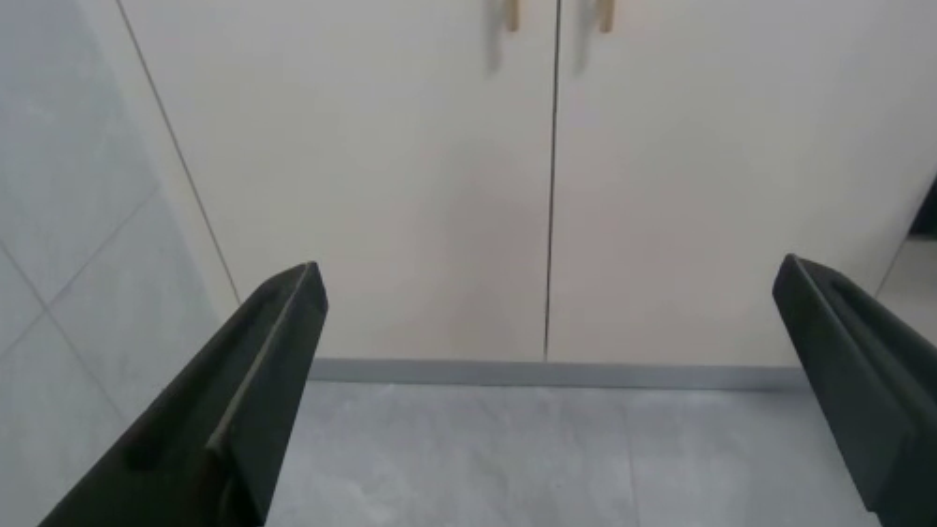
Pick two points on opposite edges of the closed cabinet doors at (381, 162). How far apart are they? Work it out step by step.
Physical size ≈ 39.2 cm
Endpoints: (186, 162), (550, 162)
Apparent size = 550 - 186 = 364 px
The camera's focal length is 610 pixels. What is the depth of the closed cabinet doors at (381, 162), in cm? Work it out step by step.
Distance from the camera = focal length · physical size / apparent size = 610 · 39.2 / 364 = 65.7 cm
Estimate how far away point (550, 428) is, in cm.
92.1
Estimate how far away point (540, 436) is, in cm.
91.2
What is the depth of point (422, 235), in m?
0.714
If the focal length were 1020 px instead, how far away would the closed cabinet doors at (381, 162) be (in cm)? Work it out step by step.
Distance from the camera = focal length · physical size / apparent size = 1020 · 39.2 / 364 = 109.8 cm
